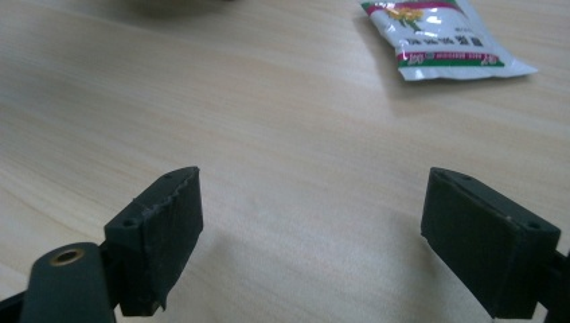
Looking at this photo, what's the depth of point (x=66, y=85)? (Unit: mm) approx. 160 mm
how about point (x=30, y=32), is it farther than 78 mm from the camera yep
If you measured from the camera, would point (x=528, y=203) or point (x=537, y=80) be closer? point (x=528, y=203)
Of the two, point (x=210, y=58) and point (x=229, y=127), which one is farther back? point (x=210, y=58)
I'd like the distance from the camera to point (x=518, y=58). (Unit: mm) approx. 154 mm
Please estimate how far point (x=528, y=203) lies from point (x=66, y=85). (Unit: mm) approx. 227 mm
